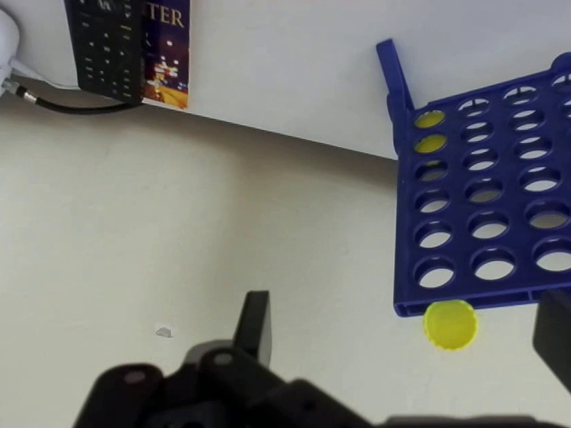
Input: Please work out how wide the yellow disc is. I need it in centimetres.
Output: Roughly 3.1 cm.
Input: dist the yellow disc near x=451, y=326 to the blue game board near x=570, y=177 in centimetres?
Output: Roughly 12.0 cm.
